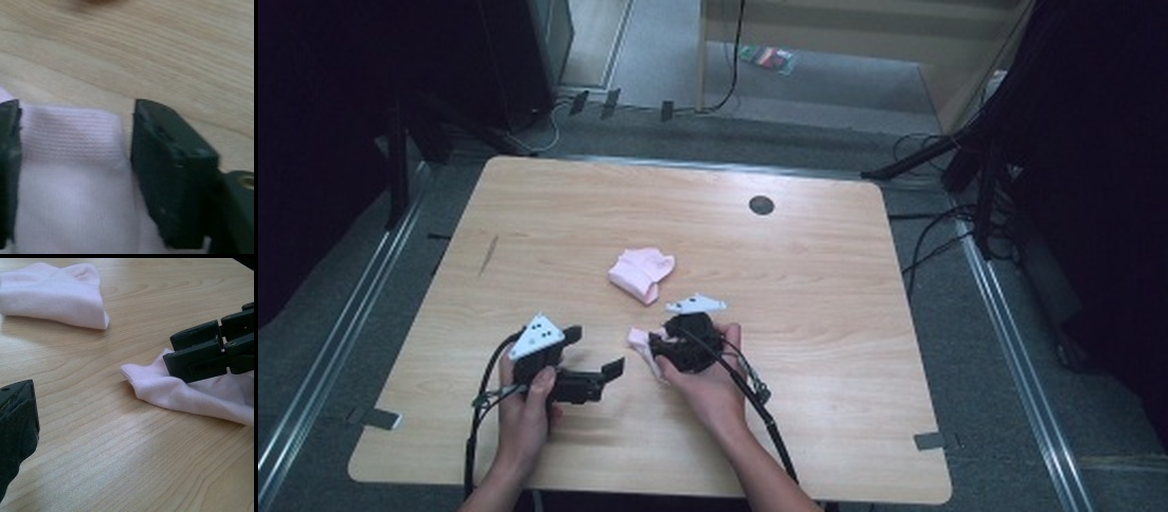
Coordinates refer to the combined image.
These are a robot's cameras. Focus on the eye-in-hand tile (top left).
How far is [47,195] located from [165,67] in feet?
0.222

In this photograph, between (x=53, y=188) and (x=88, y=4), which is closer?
(x=53, y=188)

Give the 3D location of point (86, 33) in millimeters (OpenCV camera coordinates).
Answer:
(-17, -38, 135)

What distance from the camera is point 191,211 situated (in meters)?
0.076

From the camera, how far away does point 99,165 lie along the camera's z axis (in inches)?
3.70

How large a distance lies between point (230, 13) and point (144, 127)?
79 mm

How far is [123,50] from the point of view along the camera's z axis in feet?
0.435

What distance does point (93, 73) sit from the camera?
12.8 cm

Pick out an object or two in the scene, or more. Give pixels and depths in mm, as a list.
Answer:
- flat sock [70, 195]: 89 mm

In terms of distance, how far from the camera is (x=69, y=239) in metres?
0.083

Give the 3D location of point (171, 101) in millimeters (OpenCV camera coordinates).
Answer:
(15, -9, 124)

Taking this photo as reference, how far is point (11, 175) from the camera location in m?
0.071

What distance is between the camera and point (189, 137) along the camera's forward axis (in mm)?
79

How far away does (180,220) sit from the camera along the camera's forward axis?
0.248ft

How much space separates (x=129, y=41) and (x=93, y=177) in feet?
0.211

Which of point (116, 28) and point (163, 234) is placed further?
point (116, 28)
